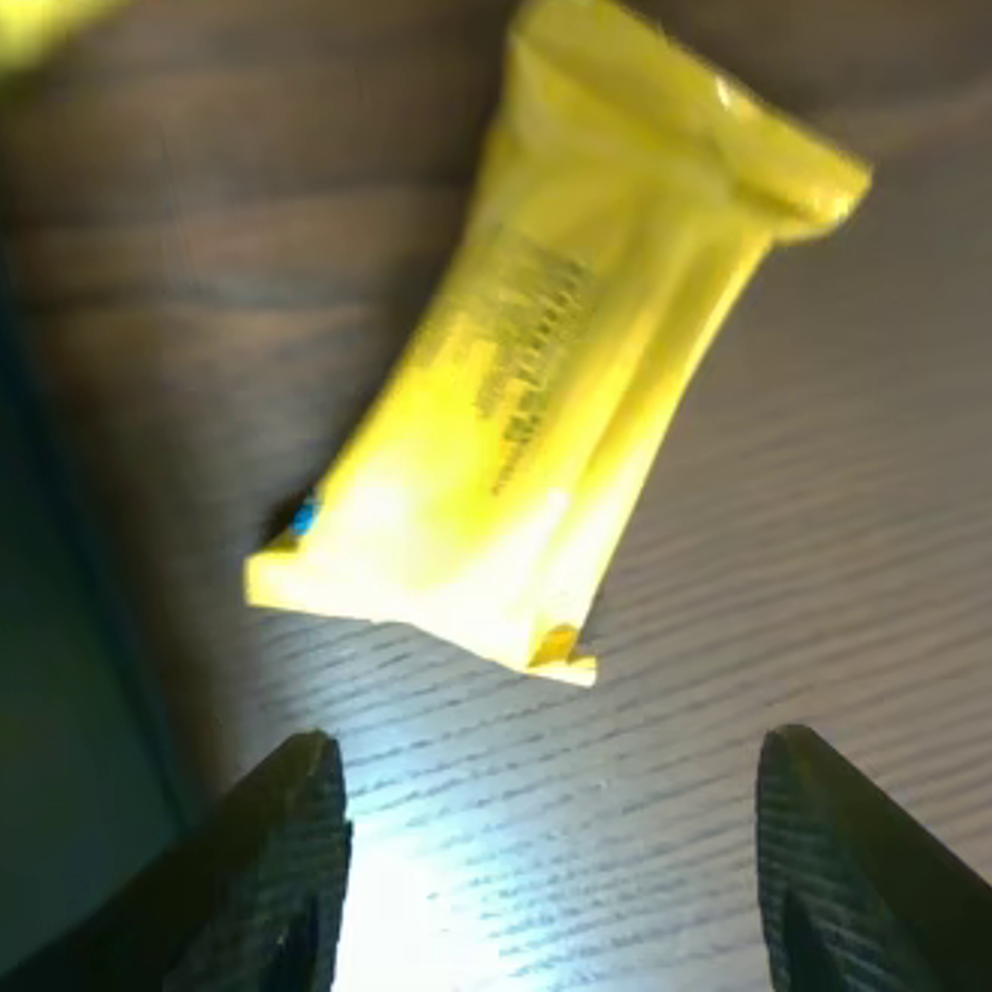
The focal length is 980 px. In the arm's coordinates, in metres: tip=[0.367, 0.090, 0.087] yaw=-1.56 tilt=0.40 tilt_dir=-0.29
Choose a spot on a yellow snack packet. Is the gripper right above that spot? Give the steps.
Yellow snack packet: pixel (650, 178)
Where the gripper would land: (485, 626)
Gap right in the image ≈ 0.027 m
Gap up in the image ≈ 0.077 m
Image right, in the arm's axes = (cos(yaw), sin(yaw)) = (cos(-1.56), sin(-1.56)) = (0.011, -1.000)
Image up, in the arm's axes = (-sin(yaw), cos(yaw)) = (1.000, 0.011)
Move = gap right × image right + gap up × image up = 0.027 × (0.011, -1.000) + 0.077 × (1.000, 0.011) = (0.077, -0.026) m
Target = tip + move = (0.367, 0.090) + (0.077, -0.026) = (0.444, 0.064) m
Distance to move = √(0.077² + (-0.026)²) = 0.081 m
Lined up (within 0.02 m)? 0.081 ≥ 0.02, so no
